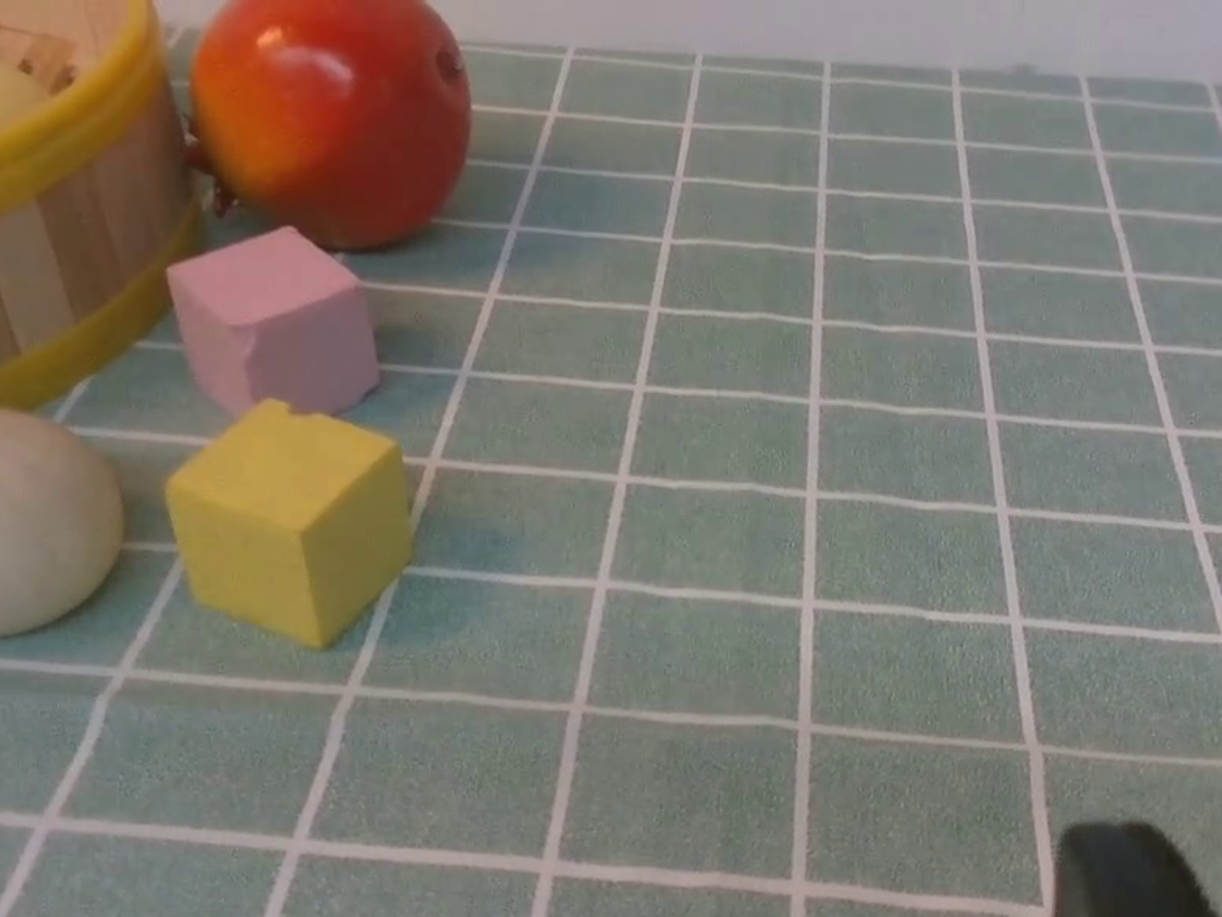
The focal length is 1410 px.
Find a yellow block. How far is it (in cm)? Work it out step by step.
Pixel: (284, 501)
Edge pixels: (174, 474), (406, 564)
Size in pixels = √((406 − 174)² + (564 − 474)²) = 249 px
Actual size ≈ 5.3 cm
Distance from the camera = focal length × actual size / size in pixels = 1410 × 5.3 / 249 = 30.0 cm
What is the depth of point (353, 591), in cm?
31.0
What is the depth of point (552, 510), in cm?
34.5
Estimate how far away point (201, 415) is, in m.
0.367
